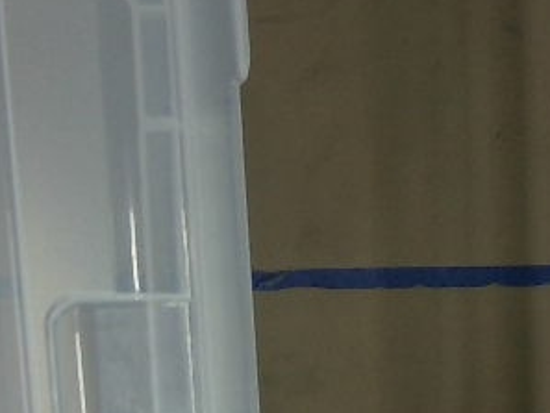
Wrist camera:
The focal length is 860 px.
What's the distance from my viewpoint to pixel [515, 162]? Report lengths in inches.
15.6 in from the camera.
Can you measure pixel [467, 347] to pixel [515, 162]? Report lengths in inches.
Somewhere around 3.6 in.
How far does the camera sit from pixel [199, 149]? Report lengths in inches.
8.7 in.
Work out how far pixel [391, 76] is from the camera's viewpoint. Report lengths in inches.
15.5 in from the camera.
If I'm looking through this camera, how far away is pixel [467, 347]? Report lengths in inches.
The camera is 15.9 in from pixel [467, 347].
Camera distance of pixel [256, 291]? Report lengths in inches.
That's 16.0 in.
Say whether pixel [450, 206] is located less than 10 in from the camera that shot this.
no
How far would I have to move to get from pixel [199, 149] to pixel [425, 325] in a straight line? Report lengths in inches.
Straight line: 8.5 in.
